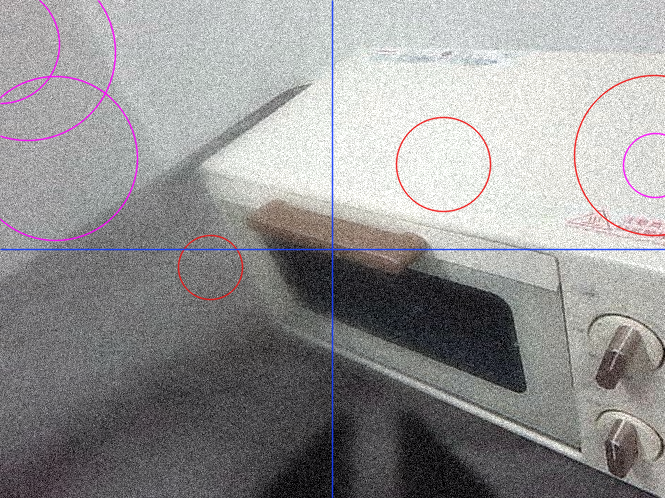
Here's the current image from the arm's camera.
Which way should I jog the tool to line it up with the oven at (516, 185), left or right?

right

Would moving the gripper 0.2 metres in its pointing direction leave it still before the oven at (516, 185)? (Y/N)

Y

